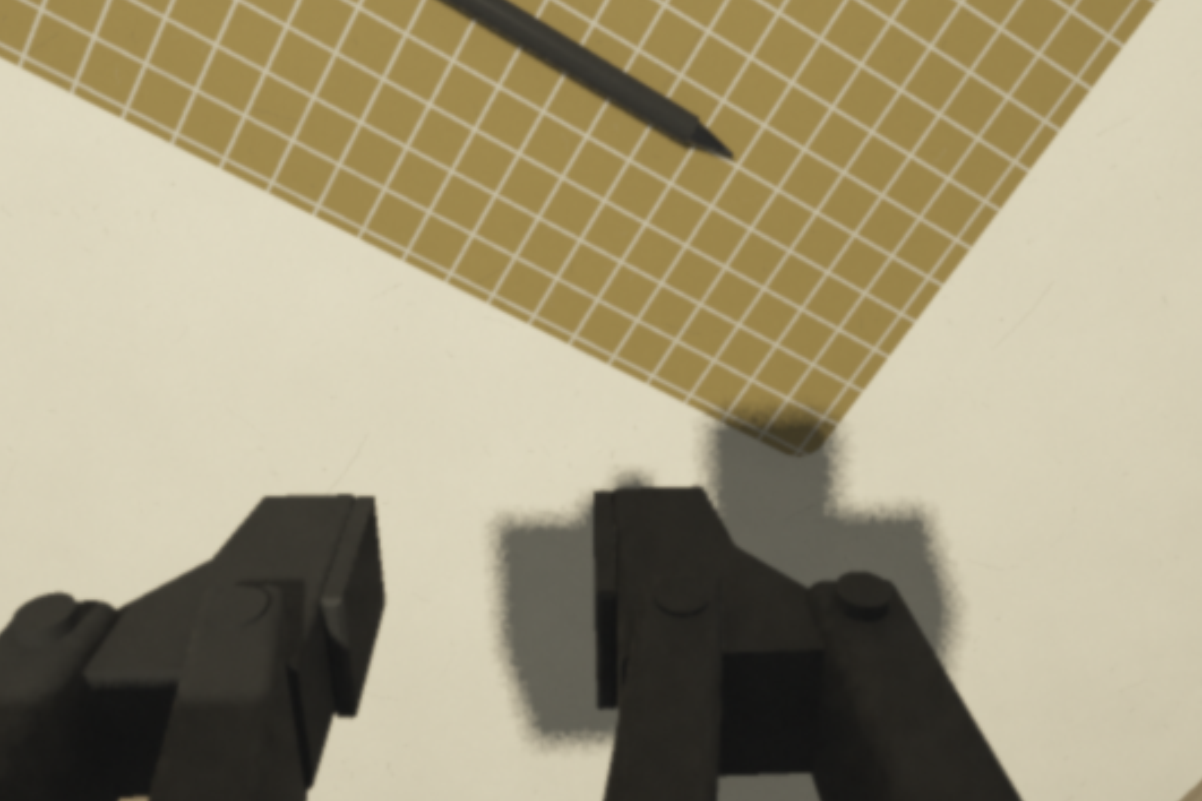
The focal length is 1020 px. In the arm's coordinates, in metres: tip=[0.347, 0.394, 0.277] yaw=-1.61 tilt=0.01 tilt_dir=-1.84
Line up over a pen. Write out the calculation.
Pen: pixel (562, 50)
Where the gripper would land: (541, 79)
Gap right in the picture ≈ 0.007 m
Gap up in the picture ≈ 0.010 m
Picture right, in the arm's axes = (cos(yaw), sin(yaw)) = (cos(-1.61), sin(-1.61)) = (-0.039, -0.999)
Picture up, in the arm's axes = (-sin(yaw), cos(yaw)) = (0.999, -0.039)
Move = gap right × picture right + gap up × picture up = 0.007 × (-0.039, -0.999) + 0.010 × (0.999, -0.039) = (0.010, -0.007) m
Target = tip + move = (0.347, 0.394) + (0.010, -0.007) = (0.357, 0.387) m
Length of the move = √(0.010² + (-0.007)²) = 0.012 m
Lined up before the move (within 0.02 m)? 0.012 < 0.02, so yes
